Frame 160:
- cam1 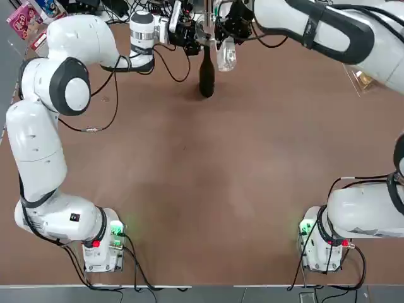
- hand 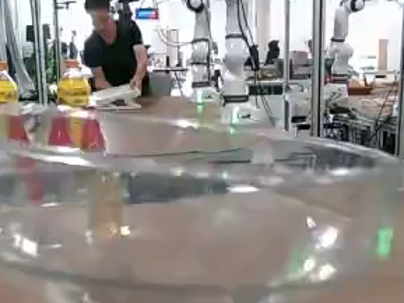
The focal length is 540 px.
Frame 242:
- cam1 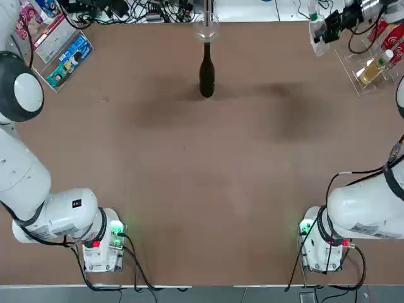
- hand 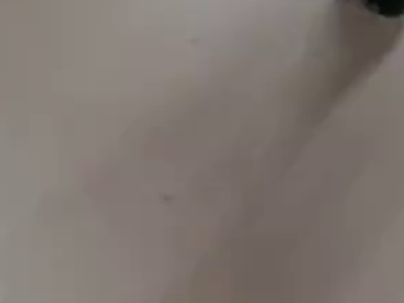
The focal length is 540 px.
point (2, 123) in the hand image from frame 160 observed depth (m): 0.180
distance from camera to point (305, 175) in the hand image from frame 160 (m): 0.125
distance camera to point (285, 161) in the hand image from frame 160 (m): 0.191
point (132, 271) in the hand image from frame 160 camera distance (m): 0.114
